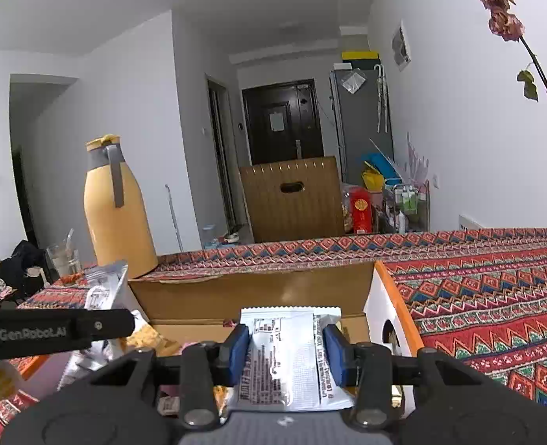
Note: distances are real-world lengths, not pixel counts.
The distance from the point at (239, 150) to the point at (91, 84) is 2.43 m.
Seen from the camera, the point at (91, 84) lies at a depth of 2.61 m.
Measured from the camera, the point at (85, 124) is 2.74 m away.
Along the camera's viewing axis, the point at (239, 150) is 4.40 m out.
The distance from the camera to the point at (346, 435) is 0.05 m.
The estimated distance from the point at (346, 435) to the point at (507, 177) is 1.17 m.
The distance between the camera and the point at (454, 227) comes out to 1.39 m.
